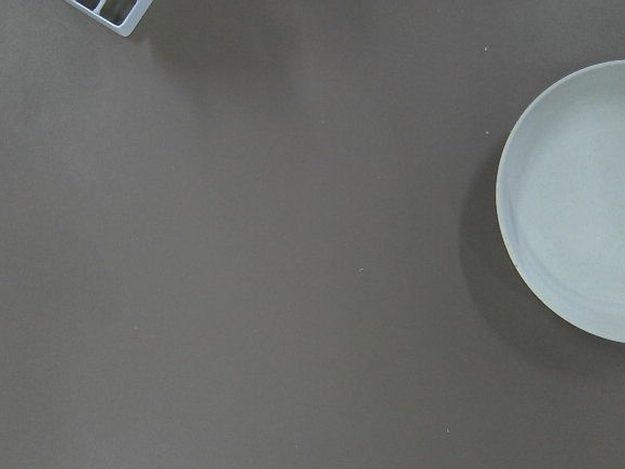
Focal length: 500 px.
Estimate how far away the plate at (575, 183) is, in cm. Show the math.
Physical size ≈ 18.0 cm
Opposite edges: (575, 72), (575, 325)
Size in pixels = 325 - 72 = 253 px
Distance from the camera = focal length · physical size / size in pixels = 500 · 18.0 / 253 = 35.6 cm
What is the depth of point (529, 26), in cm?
38.6
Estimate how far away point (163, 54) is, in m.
0.394
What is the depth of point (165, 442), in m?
0.373
